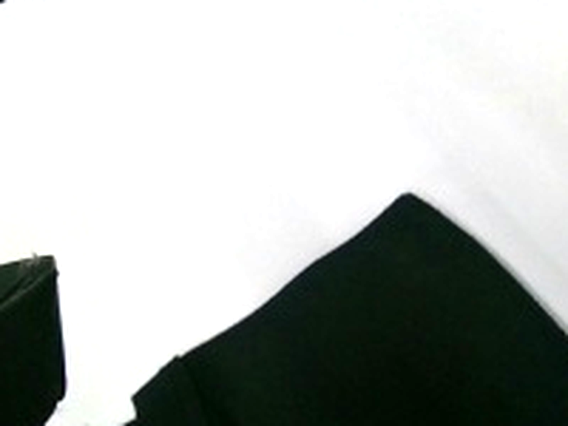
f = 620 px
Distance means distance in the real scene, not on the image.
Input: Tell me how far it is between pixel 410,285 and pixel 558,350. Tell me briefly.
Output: Close to 42mm.
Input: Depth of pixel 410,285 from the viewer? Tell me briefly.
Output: Close to 174mm.
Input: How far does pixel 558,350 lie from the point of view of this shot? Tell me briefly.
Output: Roughly 155mm.
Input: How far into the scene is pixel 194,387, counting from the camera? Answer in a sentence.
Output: Its depth is about 173mm.
